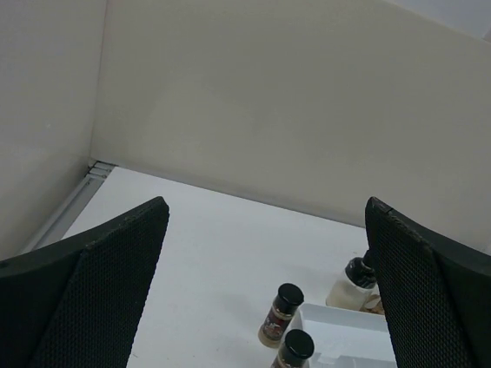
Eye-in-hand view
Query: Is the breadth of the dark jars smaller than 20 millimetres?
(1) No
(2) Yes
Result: 1
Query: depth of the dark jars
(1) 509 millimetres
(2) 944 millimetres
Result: 1
